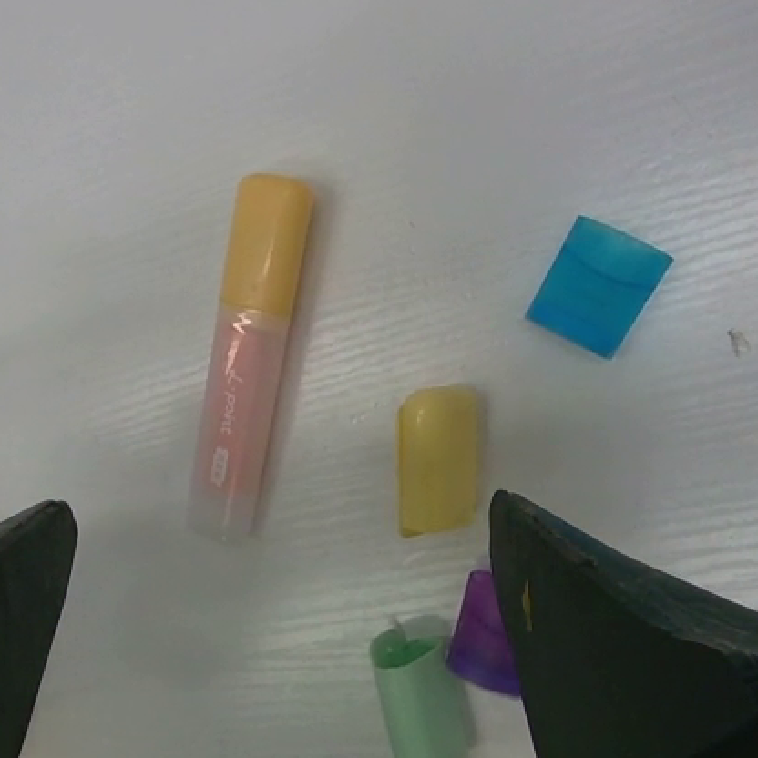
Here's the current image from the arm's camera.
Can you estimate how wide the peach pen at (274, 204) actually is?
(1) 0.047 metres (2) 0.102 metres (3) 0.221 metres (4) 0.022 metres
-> (4)
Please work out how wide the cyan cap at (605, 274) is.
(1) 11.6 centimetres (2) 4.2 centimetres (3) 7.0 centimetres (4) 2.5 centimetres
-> (4)
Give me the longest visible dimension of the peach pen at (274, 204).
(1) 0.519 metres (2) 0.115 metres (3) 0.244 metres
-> (2)
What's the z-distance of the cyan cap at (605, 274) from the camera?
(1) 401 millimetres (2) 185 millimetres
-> (2)
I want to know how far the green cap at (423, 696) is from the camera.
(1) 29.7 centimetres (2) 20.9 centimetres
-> (2)
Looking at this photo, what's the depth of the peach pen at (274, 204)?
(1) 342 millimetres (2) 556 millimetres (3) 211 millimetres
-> (3)
